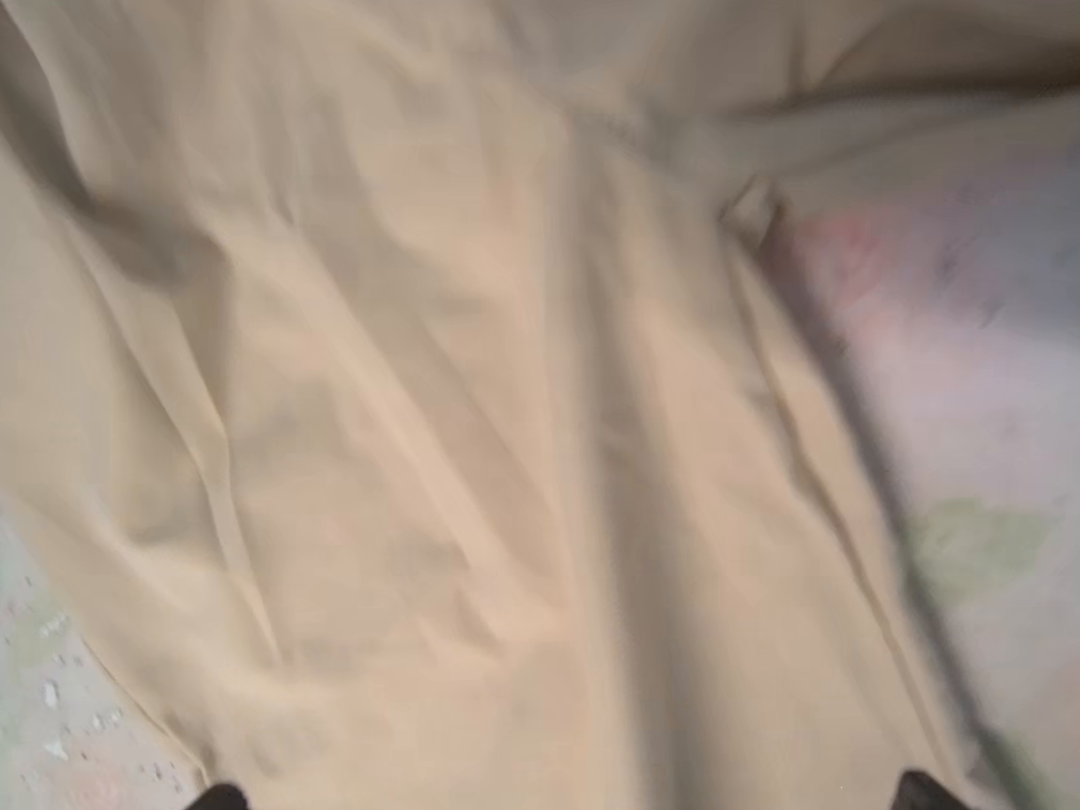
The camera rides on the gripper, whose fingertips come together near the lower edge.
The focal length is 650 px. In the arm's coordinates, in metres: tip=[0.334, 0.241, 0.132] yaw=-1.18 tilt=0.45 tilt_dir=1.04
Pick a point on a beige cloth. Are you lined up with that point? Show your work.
Beige cloth: pixel (307, 135)
Where the gripper would land: (657, 556)
Error right in the image: about -0.125 m
Error up in the image: about 0.134 m
Image right, in the arm's axes = (cos(yaw), sin(yaw)) = (cos(-1.18), sin(-1.18)) = (0.381, -0.925)
Image up, in the arm's axes = (-sin(yaw), cos(yaw)) = (0.925, 0.381)
Move = error right * image right + error up * image up = -0.125 * (0.381, -0.925) + 0.134 * (0.925, 0.381) = (0.076, 0.167) m
Goal = tip + move = (0.334, 0.241) + (0.076, 0.167) = (0.410, 0.408) m
Distance to move = sqrt(0.076^2 + 0.167^2) = 0.183 m
Lined up (within 0.02 m)? 0.183 >= 0.02, so no
